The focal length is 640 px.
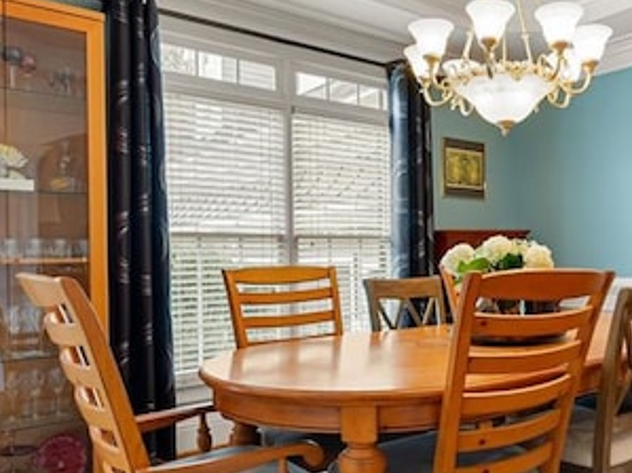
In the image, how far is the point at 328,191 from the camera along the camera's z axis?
4265 millimetres

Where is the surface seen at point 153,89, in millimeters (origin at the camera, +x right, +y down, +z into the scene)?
(-778, -731, 3470)

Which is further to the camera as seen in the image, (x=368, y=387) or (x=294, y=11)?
(x=294, y=11)

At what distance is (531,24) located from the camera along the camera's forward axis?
4206mm

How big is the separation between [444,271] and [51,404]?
192 centimetres

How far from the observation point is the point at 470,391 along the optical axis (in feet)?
5.11

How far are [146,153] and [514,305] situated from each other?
6.67 feet

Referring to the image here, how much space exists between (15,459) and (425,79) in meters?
2.37

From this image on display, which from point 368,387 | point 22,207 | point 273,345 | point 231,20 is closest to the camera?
point 368,387

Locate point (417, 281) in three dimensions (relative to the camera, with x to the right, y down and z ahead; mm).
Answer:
(502, 222, 3087)

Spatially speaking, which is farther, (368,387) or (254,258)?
(254,258)

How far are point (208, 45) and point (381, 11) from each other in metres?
1.04

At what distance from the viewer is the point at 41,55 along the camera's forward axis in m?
3.18

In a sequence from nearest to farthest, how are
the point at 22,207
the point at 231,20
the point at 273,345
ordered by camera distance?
the point at 273,345
the point at 22,207
the point at 231,20

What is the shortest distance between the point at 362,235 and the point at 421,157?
0.66m

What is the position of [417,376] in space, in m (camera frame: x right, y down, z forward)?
(0.28, 0.38, 1.72)

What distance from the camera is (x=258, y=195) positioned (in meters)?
4.01

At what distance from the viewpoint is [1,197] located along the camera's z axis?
3093 mm

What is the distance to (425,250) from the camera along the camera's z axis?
4.28 meters

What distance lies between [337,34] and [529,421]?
3.22 metres

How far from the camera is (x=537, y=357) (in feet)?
5.14

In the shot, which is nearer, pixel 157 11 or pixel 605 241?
pixel 157 11

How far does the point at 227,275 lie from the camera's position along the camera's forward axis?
8.83 feet
